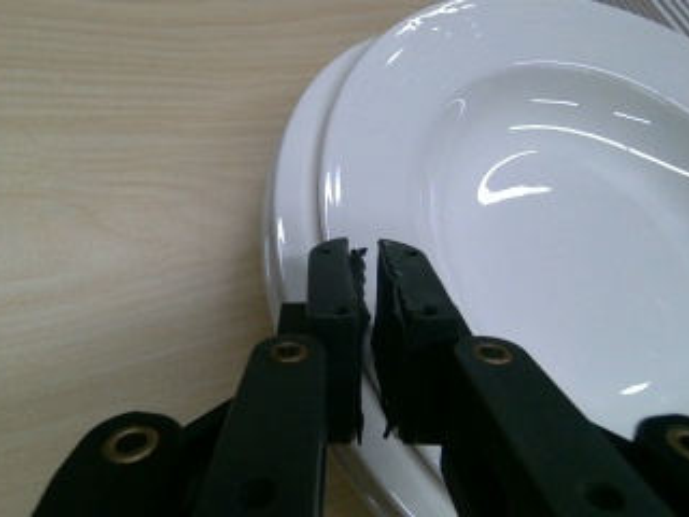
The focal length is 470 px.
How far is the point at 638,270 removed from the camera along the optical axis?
19.0 centimetres

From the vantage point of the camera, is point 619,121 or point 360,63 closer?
point 360,63

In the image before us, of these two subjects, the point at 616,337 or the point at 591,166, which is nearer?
the point at 616,337

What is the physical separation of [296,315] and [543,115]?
15.9 centimetres

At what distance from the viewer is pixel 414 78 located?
166 mm

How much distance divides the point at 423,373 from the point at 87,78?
0.550ft

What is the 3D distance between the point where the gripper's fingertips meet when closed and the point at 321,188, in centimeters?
2.9

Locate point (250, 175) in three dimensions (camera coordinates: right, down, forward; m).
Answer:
(-0.036, -0.032, 0.178)

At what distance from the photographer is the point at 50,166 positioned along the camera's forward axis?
0.492 ft

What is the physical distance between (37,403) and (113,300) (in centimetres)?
3.4

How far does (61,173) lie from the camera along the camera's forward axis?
15.0cm

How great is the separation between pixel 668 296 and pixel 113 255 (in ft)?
0.675

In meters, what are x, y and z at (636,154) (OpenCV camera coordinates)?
(0.124, -0.044, 0.202)

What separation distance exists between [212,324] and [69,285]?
43 millimetres

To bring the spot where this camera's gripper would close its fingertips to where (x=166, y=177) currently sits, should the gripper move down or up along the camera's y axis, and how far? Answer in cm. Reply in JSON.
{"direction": "up", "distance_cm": 3.6}

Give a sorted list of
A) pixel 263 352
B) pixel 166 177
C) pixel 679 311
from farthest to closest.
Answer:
pixel 679 311
pixel 166 177
pixel 263 352

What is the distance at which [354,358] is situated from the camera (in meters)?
0.078

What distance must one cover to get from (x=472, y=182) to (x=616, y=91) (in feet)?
0.243

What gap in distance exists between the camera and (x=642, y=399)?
170 millimetres

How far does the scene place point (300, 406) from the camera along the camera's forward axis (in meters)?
0.061

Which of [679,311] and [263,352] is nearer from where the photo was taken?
[263,352]

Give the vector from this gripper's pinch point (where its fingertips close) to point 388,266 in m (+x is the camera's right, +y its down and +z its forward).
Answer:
(0.004, -0.006, -0.023)

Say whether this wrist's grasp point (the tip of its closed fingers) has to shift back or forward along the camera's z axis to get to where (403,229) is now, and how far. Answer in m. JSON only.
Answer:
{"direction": "forward", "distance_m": 0.020}

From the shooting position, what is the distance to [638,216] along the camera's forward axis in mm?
200

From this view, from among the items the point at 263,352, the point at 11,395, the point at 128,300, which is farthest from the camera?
the point at 128,300

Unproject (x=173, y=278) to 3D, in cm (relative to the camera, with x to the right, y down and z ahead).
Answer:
(-5.5, 0.7, 14.8)

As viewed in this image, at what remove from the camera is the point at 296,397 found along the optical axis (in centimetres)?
6.2
